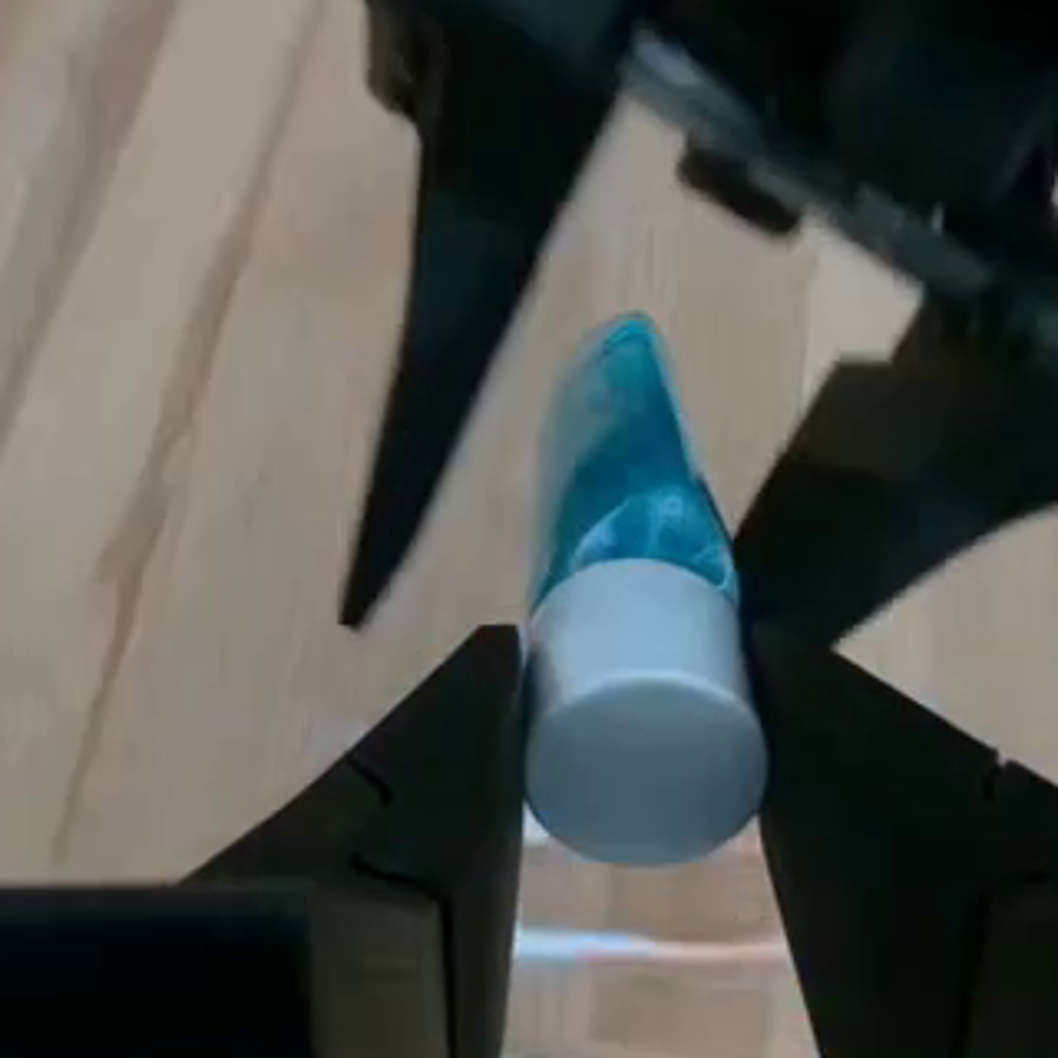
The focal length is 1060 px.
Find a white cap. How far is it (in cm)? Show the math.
Pixel: (643, 772)
Edge pixels: (646, 563), (646, 864)
Span in the image = 864 - 563 = 301 px
Actual span ≈ 2.7 cm
Distance = focal length × actual span / span in the image = 1060 × 2.7 / 301 = 9.5 cm
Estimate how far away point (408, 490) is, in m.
0.135
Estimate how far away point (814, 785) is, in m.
0.081
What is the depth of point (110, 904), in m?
0.034
